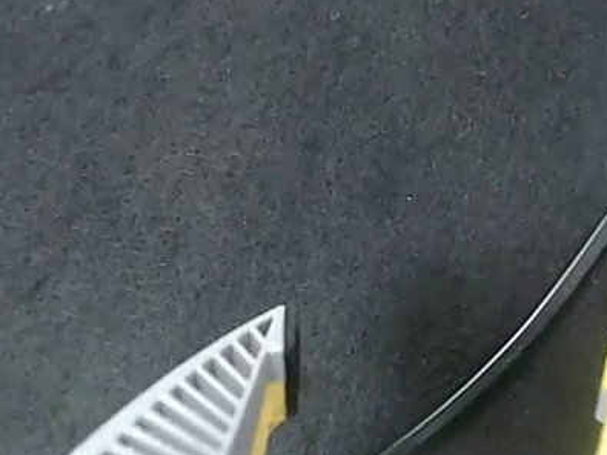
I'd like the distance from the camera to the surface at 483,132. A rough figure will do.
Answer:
17 centimetres.
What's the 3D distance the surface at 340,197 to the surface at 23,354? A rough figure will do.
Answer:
9 centimetres.
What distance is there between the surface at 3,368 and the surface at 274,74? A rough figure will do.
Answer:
10 centimetres.
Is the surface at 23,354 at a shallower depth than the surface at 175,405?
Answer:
Nope.
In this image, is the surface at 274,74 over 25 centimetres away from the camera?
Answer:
Nope.
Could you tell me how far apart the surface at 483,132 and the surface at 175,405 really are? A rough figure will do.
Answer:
10 centimetres.
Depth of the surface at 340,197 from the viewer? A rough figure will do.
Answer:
17 centimetres.
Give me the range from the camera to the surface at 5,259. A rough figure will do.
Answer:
17 centimetres.
